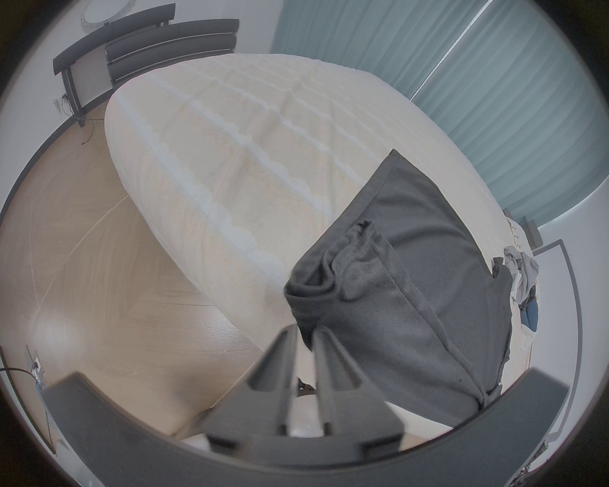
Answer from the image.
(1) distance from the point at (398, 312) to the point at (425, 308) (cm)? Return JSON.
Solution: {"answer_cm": 3.8}
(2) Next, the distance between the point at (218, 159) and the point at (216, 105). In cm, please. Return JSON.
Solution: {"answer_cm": 11.5}
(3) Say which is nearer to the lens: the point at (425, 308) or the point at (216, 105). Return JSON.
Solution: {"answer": "point at (425, 308)"}
